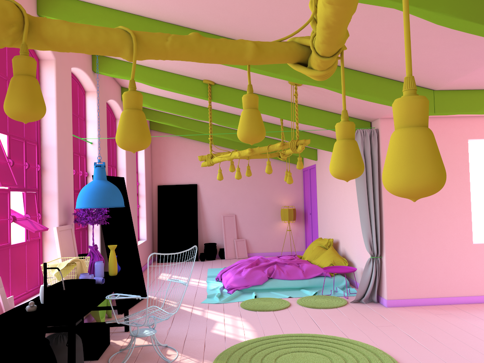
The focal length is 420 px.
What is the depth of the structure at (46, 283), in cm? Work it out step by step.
Edge pixels: (44, 262), (44, 304)
Real size ≈ 39.4 cm
Apparent size = 304 - 262 = 42 px
Distance = focal length * real size / apparent size = 420 * 39.4 / 42 = 394.0 cm
